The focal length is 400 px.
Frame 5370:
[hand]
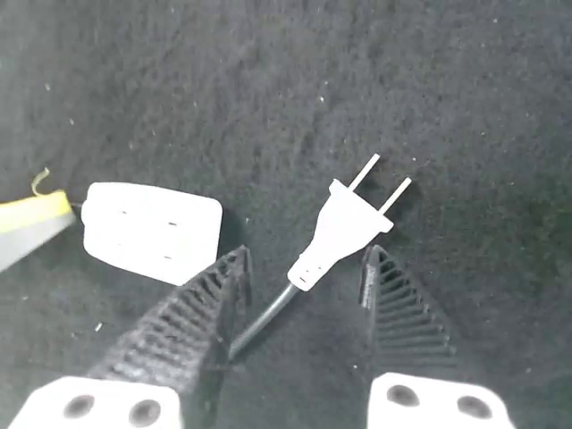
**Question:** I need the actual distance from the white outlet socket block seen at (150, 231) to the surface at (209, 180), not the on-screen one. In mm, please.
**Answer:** 30 millimeters

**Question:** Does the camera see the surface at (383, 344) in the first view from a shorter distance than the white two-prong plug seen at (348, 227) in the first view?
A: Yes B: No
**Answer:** A

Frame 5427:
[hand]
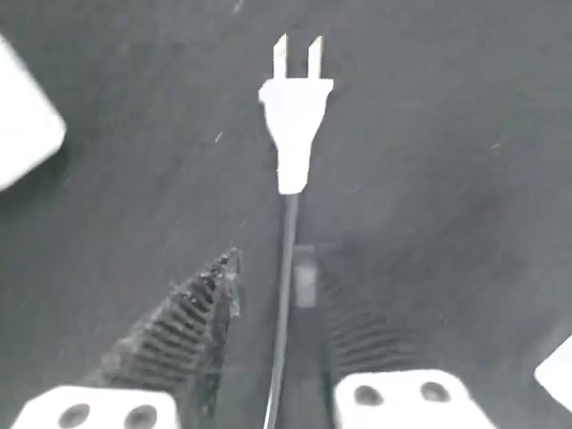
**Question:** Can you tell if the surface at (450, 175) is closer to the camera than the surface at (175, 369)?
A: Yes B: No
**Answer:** B

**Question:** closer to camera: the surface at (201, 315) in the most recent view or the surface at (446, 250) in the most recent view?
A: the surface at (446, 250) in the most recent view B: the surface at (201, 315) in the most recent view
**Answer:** B

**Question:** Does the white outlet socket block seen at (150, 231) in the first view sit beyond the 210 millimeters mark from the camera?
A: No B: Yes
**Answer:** A

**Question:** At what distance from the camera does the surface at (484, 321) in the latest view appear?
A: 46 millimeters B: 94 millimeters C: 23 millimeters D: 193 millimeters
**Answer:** D

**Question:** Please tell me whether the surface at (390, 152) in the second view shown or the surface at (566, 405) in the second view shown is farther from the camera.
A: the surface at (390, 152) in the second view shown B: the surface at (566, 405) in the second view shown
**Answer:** B

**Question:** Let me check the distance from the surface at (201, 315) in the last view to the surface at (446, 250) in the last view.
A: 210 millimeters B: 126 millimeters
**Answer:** B

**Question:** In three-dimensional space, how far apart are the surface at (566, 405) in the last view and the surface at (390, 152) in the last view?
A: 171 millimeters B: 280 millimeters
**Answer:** A

